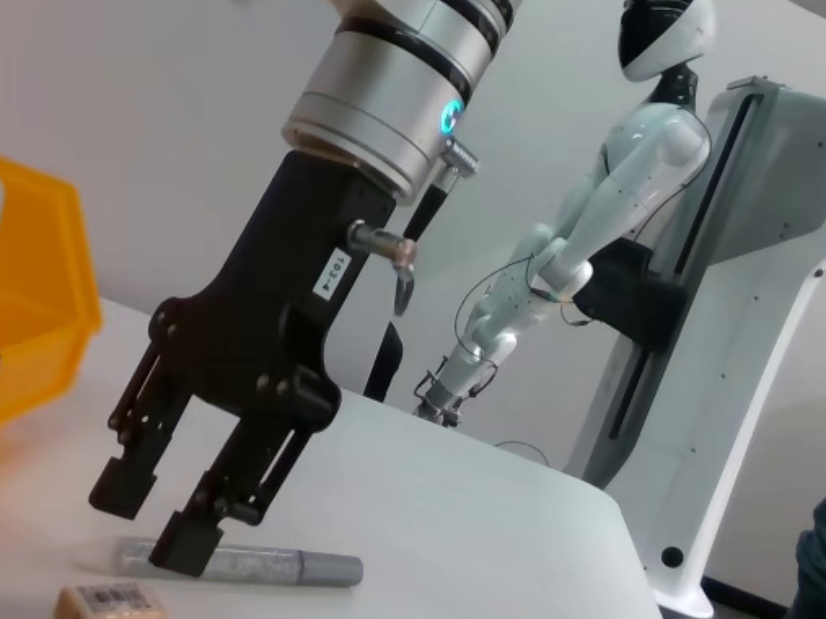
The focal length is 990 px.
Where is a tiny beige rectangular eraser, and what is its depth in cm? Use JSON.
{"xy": [105, 603], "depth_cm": 34.3}
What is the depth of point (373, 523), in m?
0.53
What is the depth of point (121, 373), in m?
0.61
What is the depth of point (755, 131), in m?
1.93
